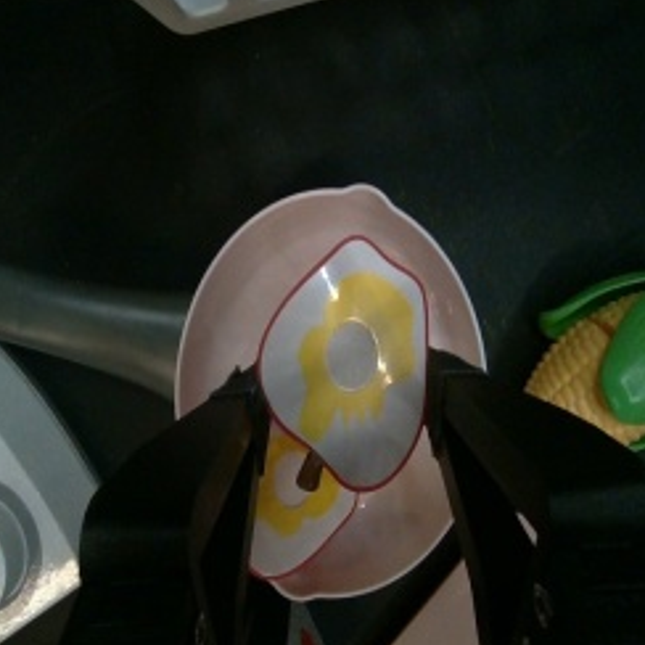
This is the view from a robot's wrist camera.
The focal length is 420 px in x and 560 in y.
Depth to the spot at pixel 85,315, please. About 0.187 meters.
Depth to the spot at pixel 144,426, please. About 0.193 meters.
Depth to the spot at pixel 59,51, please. About 0.186 meters.
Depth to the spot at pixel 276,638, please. About 0.168 meters.
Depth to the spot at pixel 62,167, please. About 0.188 meters.
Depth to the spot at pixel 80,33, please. About 0.186 meters.
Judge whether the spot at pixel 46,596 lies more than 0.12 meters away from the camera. Yes.
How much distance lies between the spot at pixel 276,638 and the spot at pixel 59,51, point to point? About 0.215 meters.
